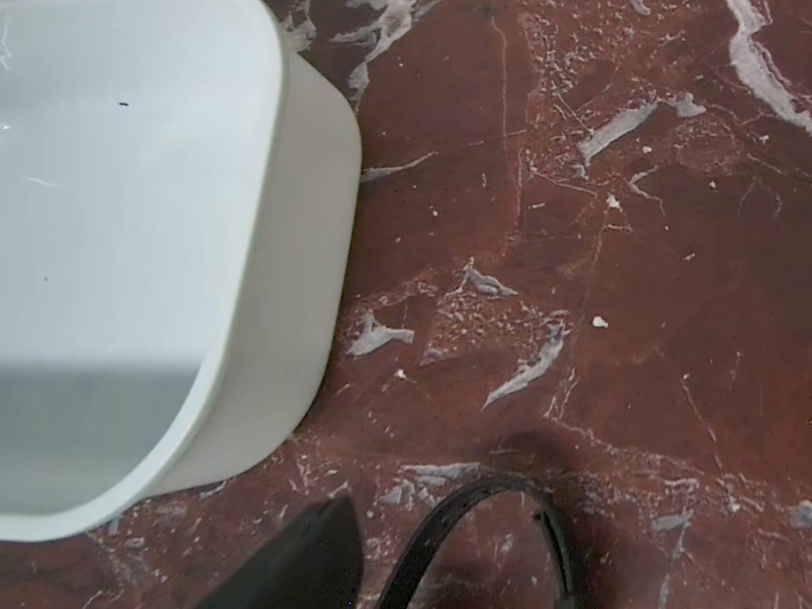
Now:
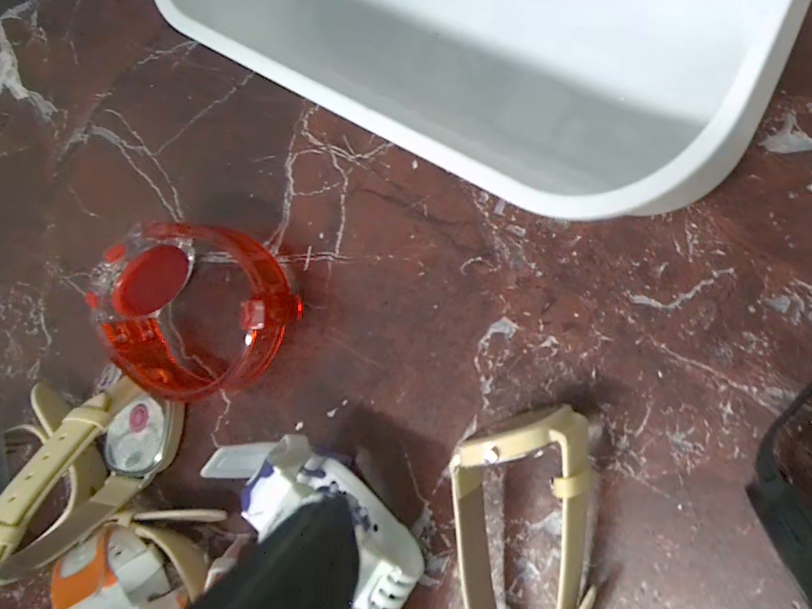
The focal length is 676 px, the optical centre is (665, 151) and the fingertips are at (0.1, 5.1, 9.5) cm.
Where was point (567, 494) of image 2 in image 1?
out of view
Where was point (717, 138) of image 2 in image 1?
[205, 389]
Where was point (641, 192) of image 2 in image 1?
[143, 472]
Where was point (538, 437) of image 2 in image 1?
out of view
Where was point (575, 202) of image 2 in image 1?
[102, 503]
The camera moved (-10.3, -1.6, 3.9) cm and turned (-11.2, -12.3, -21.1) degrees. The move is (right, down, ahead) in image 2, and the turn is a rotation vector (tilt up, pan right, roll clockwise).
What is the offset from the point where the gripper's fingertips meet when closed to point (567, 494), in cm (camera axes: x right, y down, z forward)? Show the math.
Match in image 1: out of view, so can't triangulate
Estimated depth ≈ 20.4 cm
Right of the camera ≈ -3.0 cm
Down from the camera ≈ 9.7 cm
From the fingertips = (right, down, depth) − fingertips = (-3.0, 9.7, 20.4) − (0.1, 5.1, 9.5) = (-3.1, 4.6, 10.9) cm
Between the fingers? no
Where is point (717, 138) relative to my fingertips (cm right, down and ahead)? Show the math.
Match in image 1: (205, 389)
Lens distortion: small
Without the rotation = (205, 389) rotated by (11.2, 12.3, 21.1) degrees = (375, 102)
Shift in x = 375 − 717 = -342 px
Pixels from centre = 375 − 665 = -290 px
Depth = (focal length × move right − pixels from centre × move ahead) ÷ shift = (676 × (-10.3) − (-290) × 3.9) ÷ (-342) = (-6962.8 − (-1131)) ÷ (-342) = -5831.8 ÷ (-342) = 17.1 cm
Right of the camera = (x − centre x) × depth ÷ focal length = (717 − 665) × 17.1 ÷ 676 = 1.3 cm
Down from the camera = (y − centre y) × depth ÷ focal length = (138 − 151) × 17.1 ÷ 676 = -0.3 cm
From the fingertips = (right, down, depth) − fingertips = (1.3, -0.3, 17.1) − (0.1, 5.1, 9.5) = (1.2, -5.4, 7.6) cm
Between the fingers? no
